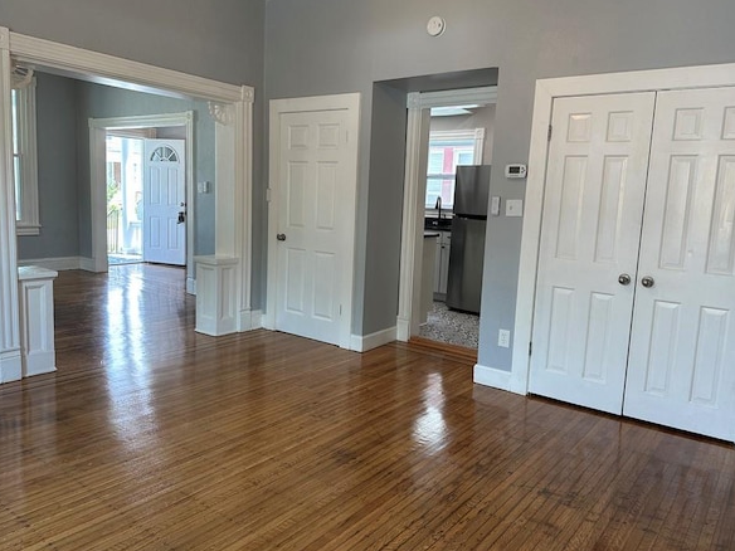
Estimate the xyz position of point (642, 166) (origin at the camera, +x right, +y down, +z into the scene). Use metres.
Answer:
(1.60, -0.63, 3.12)

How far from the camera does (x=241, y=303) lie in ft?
16.3

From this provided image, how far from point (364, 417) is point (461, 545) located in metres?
1.24

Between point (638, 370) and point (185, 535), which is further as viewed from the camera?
point (638, 370)

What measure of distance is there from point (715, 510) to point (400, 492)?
1.36 meters

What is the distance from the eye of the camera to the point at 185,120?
6.30 metres

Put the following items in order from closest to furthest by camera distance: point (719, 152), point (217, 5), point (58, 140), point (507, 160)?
1. point (719, 152)
2. point (507, 160)
3. point (217, 5)
4. point (58, 140)

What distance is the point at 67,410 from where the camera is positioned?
3.12m

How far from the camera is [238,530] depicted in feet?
6.87

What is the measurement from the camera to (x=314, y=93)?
4545 millimetres

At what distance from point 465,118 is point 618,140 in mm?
4309

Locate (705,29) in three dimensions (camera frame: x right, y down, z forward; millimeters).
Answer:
(1817, -1323, 2882)

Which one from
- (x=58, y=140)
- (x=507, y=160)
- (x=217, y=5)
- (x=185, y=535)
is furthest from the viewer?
(x=58, y=140)

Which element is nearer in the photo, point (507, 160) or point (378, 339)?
point (507, 160)

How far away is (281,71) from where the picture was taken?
472 centimetres

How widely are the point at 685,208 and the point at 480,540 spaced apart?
2154mm

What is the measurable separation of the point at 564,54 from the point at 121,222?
29.0 ft

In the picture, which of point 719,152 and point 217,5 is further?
point 217,5

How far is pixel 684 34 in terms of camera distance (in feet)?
9.65

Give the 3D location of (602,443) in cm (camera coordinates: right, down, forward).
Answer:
(129, 92, 297)

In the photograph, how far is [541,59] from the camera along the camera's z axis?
3.41 m

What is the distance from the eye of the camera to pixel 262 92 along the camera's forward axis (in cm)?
483

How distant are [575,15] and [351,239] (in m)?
2.24
